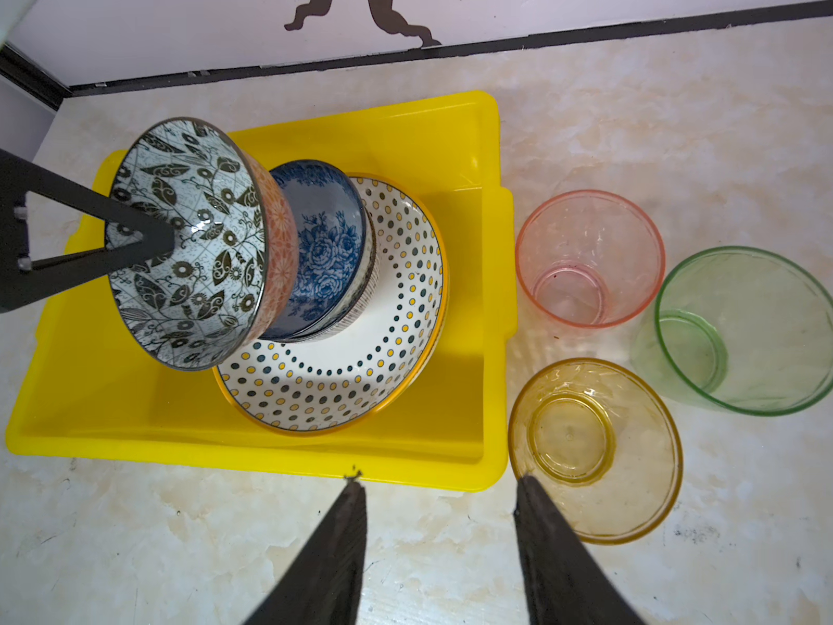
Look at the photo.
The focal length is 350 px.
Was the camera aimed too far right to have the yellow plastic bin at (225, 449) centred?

yes

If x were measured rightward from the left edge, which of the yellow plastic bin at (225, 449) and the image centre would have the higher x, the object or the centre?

the centre

